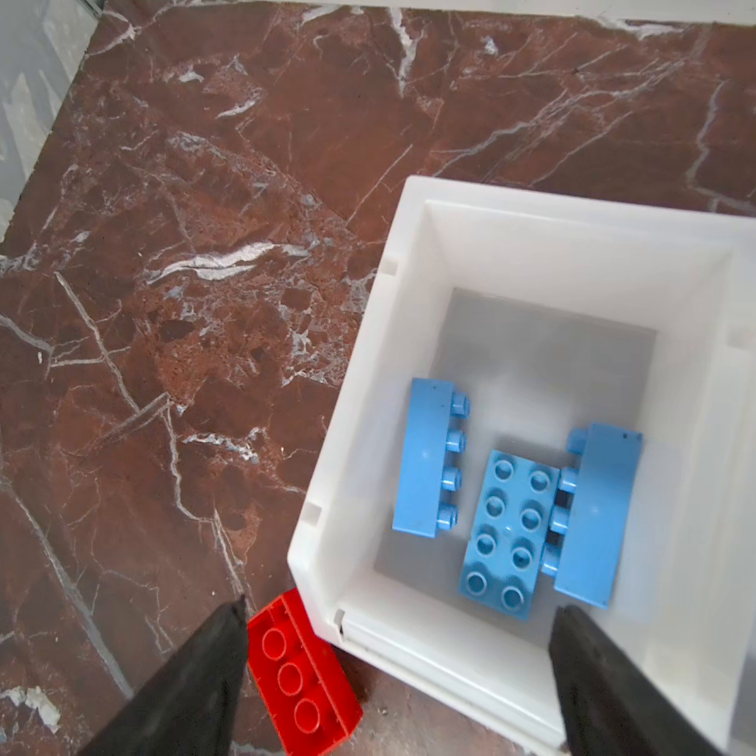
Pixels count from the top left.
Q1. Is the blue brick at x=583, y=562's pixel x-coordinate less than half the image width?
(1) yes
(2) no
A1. (2)

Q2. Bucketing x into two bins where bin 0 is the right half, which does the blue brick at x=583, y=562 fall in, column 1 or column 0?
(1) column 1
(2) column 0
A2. (2)

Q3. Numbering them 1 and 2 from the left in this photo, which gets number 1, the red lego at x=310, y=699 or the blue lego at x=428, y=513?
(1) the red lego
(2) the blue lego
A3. (1)

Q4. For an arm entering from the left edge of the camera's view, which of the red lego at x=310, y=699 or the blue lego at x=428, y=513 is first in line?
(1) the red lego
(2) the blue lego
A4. (1)

